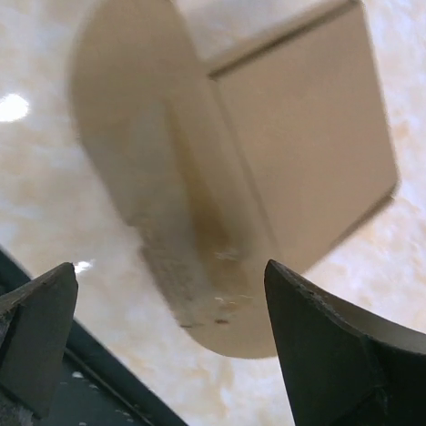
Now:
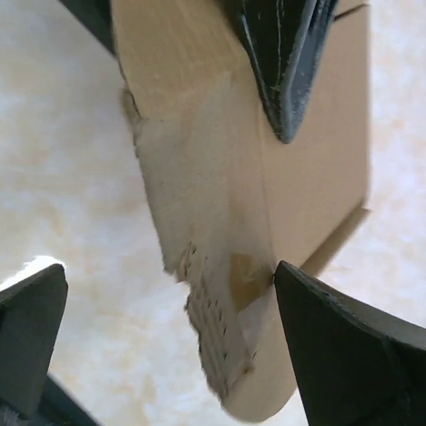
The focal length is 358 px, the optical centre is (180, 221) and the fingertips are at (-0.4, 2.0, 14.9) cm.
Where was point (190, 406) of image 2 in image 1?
[272, 392]
